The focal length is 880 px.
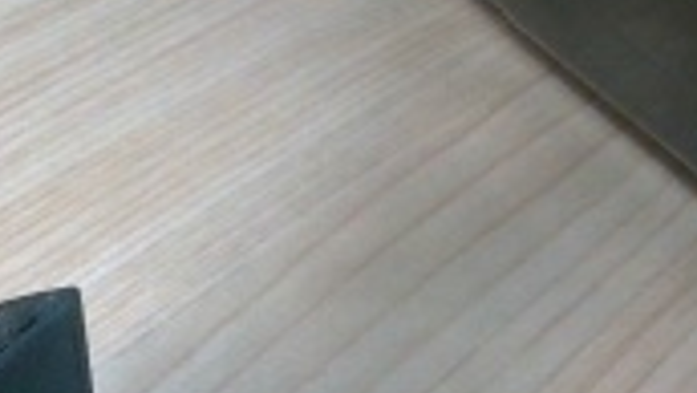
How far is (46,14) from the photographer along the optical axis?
18.6 centimetres

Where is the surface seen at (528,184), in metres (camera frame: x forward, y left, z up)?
(0.157, -0.033, 0.002)

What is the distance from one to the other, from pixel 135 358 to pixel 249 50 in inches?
2.64

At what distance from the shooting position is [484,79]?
17.2 cm

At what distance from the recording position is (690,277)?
5.68 inches

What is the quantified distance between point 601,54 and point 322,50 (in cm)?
5.4

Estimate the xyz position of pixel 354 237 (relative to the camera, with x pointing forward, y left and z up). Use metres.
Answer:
(0.152, -0.001, -0.007)

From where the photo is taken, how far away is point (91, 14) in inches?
7.32

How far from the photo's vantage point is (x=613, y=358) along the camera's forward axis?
0.136 metres

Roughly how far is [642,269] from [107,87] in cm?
10.4

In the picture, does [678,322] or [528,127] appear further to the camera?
[528,127]

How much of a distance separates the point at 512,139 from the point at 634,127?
0.024 meters

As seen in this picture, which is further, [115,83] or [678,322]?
[115,83]

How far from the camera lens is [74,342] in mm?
86

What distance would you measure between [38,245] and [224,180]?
0.033m

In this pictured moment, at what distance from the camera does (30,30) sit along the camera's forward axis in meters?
0.184

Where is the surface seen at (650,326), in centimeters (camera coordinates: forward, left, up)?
(13.9, -5.0, -2.1)

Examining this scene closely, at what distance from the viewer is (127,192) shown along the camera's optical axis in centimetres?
16.0

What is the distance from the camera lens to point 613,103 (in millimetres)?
162

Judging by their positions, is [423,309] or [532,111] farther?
[532,111]

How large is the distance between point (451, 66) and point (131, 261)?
71mm
